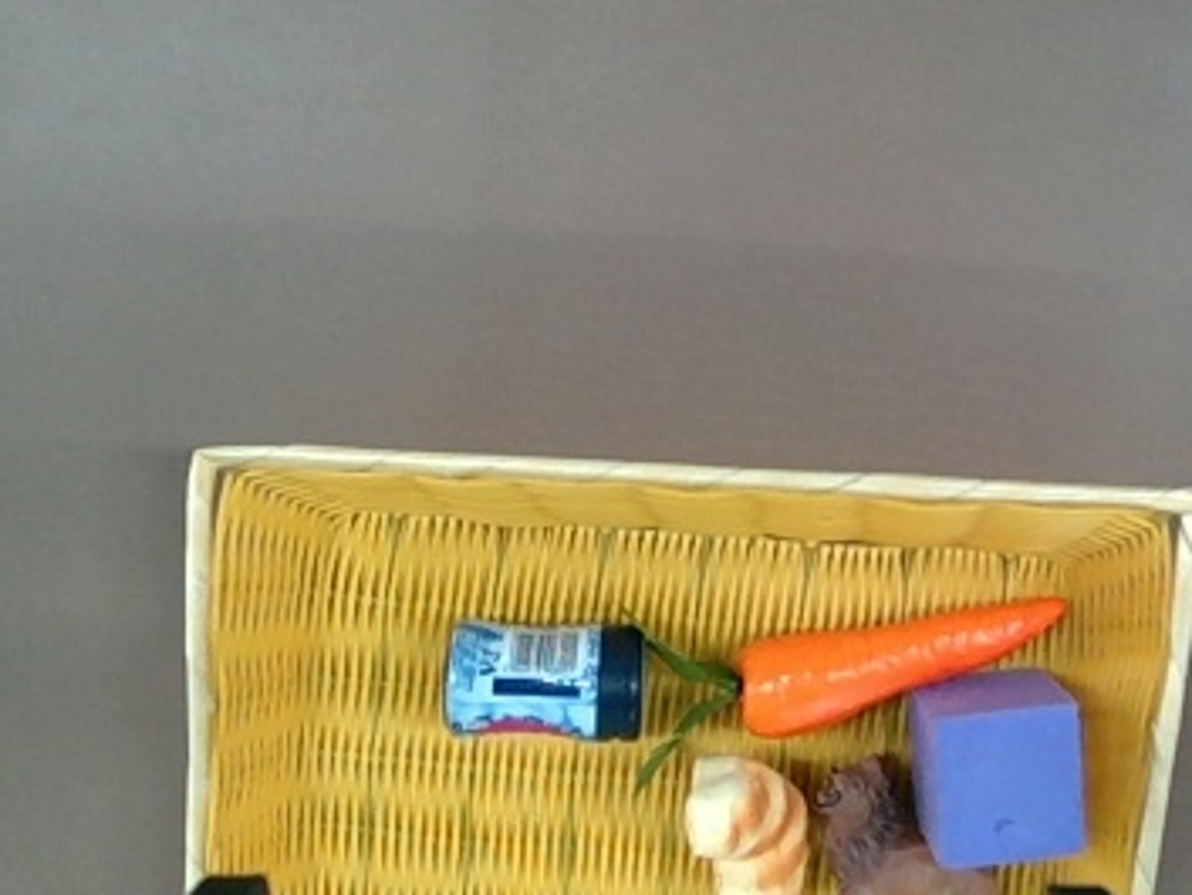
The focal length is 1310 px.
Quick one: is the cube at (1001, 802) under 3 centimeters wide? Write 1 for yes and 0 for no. 0
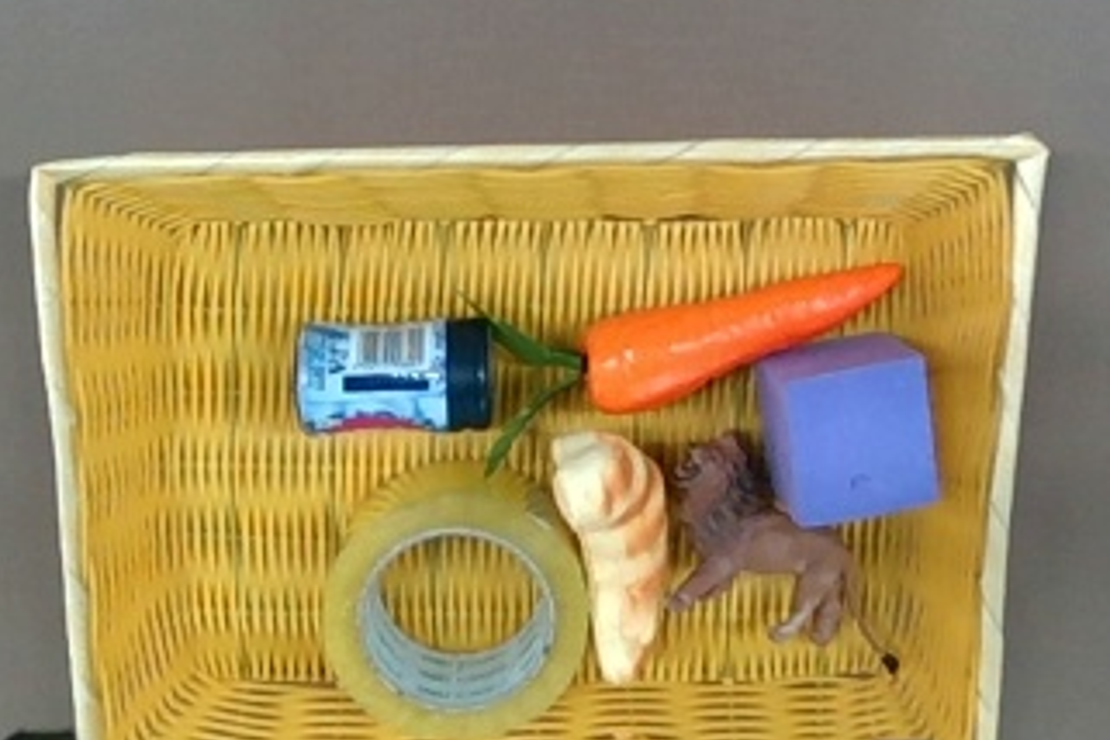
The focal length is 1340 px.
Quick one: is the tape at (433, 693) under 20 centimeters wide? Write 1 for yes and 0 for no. 1
